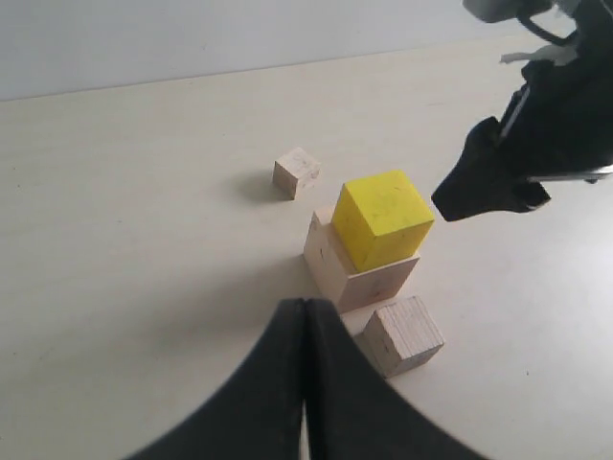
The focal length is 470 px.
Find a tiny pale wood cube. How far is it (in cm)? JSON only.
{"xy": [403, 337], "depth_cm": 41.7}
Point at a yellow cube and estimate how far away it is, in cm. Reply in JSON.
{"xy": [381, 219], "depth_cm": 39.4}
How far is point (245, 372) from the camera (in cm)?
8.2
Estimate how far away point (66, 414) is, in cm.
39.2
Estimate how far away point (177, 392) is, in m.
0.415
